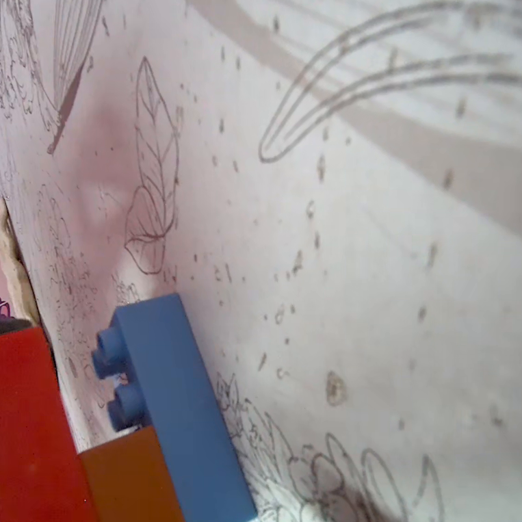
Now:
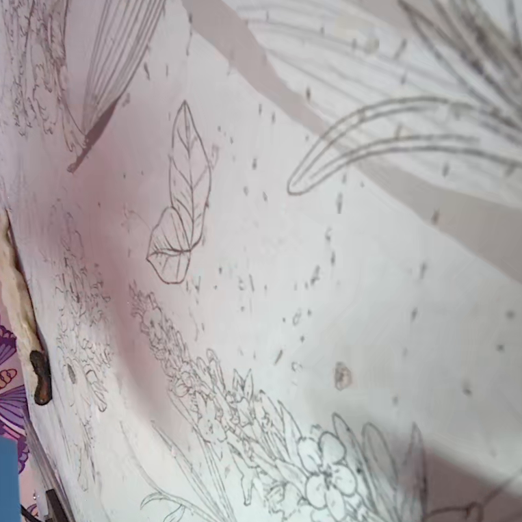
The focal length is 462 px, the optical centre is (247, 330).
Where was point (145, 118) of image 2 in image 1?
[109, 84]
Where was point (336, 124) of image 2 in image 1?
[311, 61]
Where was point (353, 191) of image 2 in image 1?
[337, 151]
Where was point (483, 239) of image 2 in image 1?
[518, 207]
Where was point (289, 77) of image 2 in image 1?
[253, 6]
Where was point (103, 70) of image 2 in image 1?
[66, 33]
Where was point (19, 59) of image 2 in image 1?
out of view
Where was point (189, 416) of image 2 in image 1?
hidden
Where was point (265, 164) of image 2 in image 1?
[233, 125]
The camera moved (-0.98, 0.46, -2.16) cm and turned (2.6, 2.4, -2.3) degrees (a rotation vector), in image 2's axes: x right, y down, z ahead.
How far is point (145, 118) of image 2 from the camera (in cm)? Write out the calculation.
In image 1: (109, 84)
Lens distortion: small, but non-square pixels can throw off triangulation
Depth by eye ≈ 16.8 cm
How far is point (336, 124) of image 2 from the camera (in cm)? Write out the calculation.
In image 1: (311, 61)
Lens distortion: small, but non-square pixels can throw off triangulation
Depth by eye ≈ 9.4 cm
